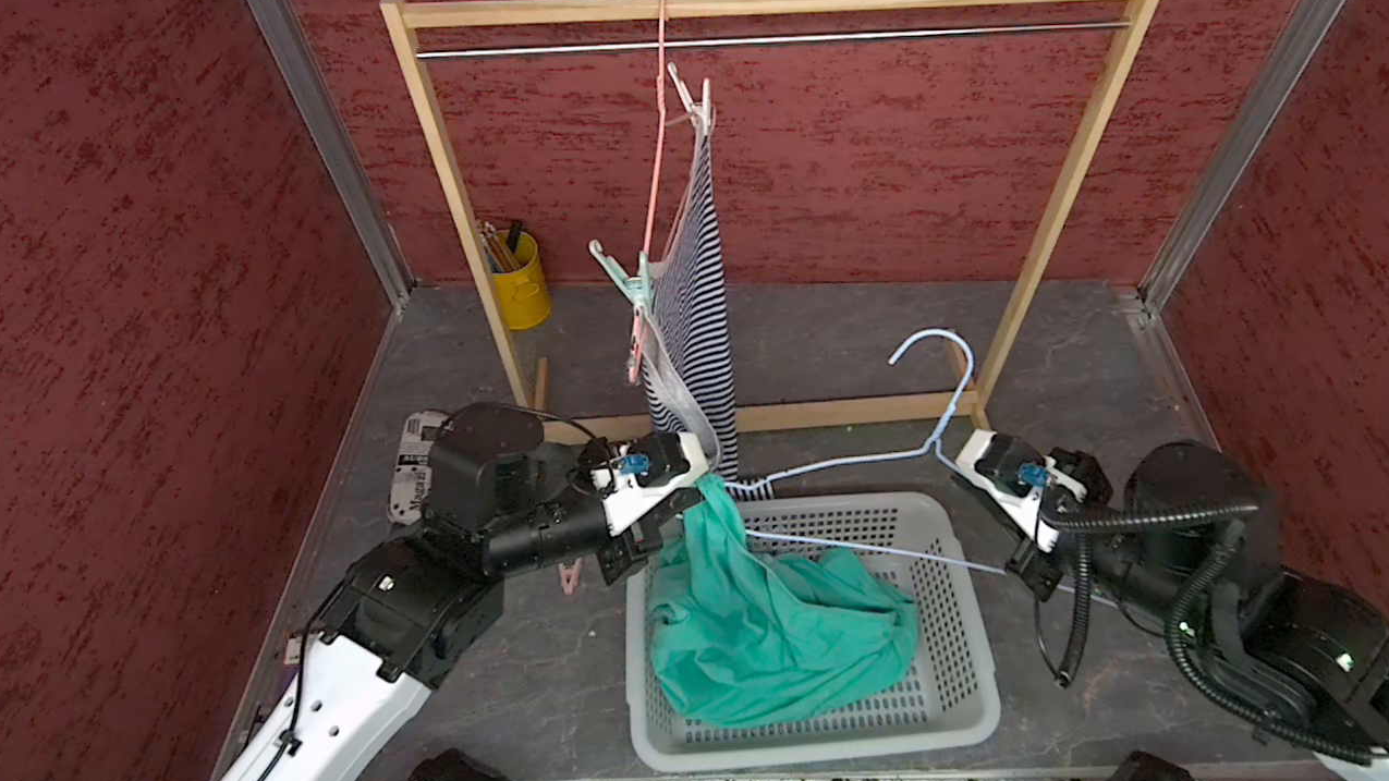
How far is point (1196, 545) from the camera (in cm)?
44.1
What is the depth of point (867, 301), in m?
1.233
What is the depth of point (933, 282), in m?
1.240
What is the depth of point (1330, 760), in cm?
44.1
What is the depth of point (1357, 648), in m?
0.435
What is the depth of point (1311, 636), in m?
0.438
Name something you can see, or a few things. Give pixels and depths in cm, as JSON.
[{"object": "yellow pencil cup", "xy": [525, 304], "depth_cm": 112.3}, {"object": "pink wire hanger", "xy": [634, 367], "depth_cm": 59.2}, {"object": "mint clothespin lower striped", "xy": [638, 289], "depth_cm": 60.7}]
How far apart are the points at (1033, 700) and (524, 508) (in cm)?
61.9
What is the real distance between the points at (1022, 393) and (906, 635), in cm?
41.8
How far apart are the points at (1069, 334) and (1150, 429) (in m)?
0.182
